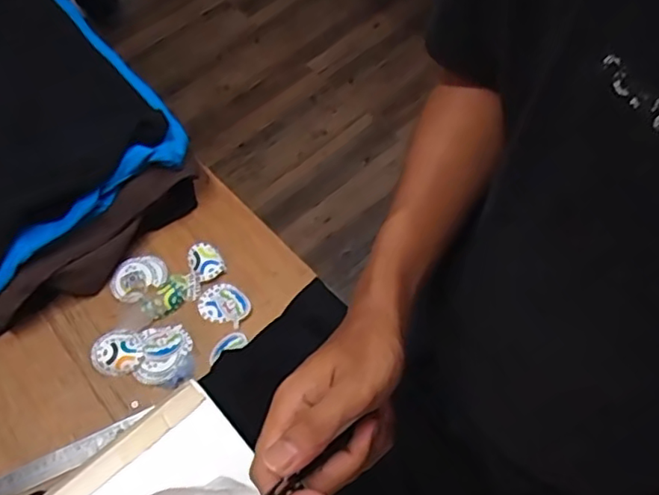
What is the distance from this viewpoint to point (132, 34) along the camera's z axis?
7.176ft

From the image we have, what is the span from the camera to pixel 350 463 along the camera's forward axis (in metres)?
0.344

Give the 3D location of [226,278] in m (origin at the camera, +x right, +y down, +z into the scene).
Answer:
(-0.139, 0.042, 0.791)

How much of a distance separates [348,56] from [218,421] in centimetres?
179.6

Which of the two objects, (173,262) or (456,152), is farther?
(173,262)

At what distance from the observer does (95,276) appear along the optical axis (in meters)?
0.777

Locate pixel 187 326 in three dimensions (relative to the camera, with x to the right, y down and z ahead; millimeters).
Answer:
(-185, 102, 762)

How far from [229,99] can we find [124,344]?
1403 millimetres

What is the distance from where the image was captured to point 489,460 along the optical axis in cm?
51.1

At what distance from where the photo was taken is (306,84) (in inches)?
80.41

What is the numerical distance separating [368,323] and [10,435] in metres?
0.554

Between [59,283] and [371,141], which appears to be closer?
[59,283]

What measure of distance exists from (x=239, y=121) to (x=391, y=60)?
1.963 feet

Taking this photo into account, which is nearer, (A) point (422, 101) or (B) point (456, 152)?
(B) point (456, 152)

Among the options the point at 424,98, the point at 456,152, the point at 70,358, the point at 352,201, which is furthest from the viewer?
the point at 424,98

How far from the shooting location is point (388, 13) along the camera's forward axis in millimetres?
2212

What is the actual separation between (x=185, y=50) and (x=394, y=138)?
33.63 inches

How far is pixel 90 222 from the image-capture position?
763 millimetres

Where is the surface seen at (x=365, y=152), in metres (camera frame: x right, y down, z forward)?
(0.117, -0.305, 1.893)

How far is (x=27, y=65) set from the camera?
110.7 cm

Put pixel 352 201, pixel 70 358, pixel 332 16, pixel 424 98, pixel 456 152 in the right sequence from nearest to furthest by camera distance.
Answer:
pixel 456 152
pixel 70 358
pixel 352 201
pixel 424 98
pixel 332 16

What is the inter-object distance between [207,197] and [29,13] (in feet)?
1.827

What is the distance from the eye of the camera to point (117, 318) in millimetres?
763
